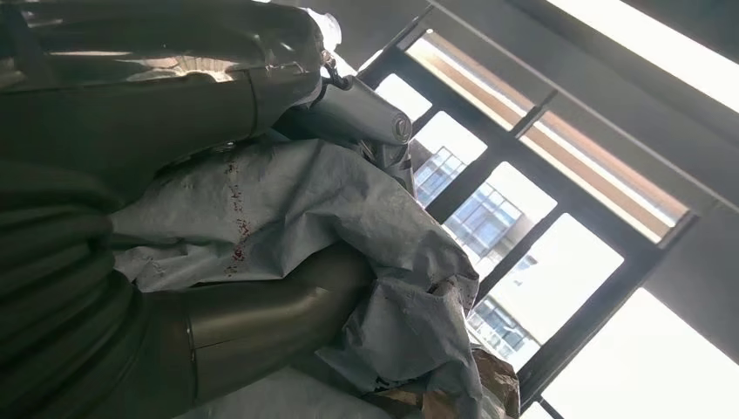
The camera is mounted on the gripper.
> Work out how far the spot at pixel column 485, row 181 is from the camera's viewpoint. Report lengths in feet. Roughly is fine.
10
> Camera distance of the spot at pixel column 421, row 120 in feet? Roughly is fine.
10
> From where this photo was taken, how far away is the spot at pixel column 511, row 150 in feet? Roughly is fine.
10
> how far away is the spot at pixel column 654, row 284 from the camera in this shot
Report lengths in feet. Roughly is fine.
8
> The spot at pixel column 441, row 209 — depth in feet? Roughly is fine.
10
